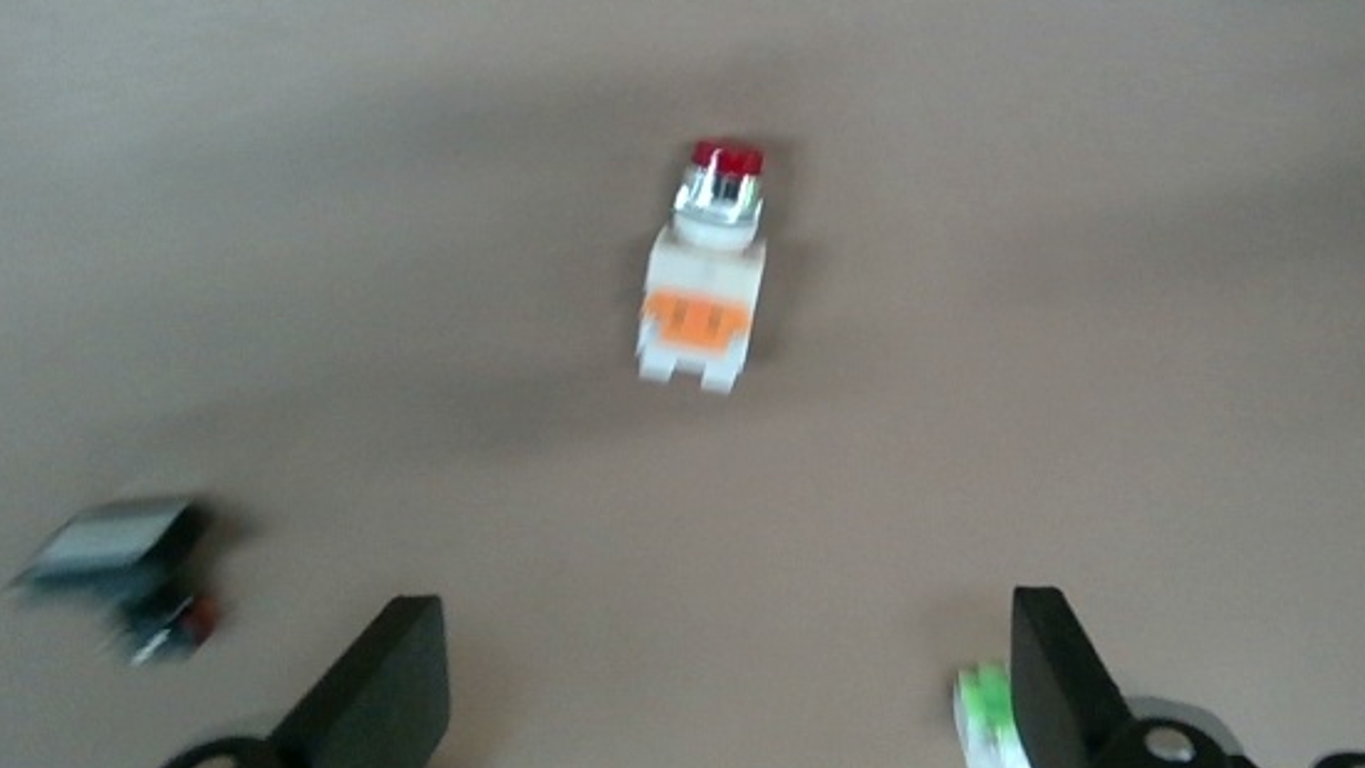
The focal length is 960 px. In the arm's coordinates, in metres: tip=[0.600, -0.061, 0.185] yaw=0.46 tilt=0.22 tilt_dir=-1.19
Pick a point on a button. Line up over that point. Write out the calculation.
Button: at (702, 308)
Where the gripper would land: (774, 268)
Error right in the picture: about -0.023 m
Error up in the picture: about -0.004 m
Picture right, in the arm's axes = (cos(yaw), sin(yaw)) = (cos(0.46), sin(0.46)) = (0.896, 0.444)
Picture up, in the arm's axes = (-sin(yaw), cos(yaw)) = (-0.444, 0.896)
Move = error right * picture right + error up * picture up = -0.023 * (0.896, 0.444) + (-0.004) * (-0.444, 0.896) = (-0.019, -0.014) m
Goal = tip + move = (0.600, -0.061) + (-0.019, -0.014) = (0.581, -0.075) m
Length of the move = sqrt((-0.019)^2 + (-0.014)^2) = 0.024 m
Lined up already (within 0.02 m)? 0.024 >= 0.02, so no
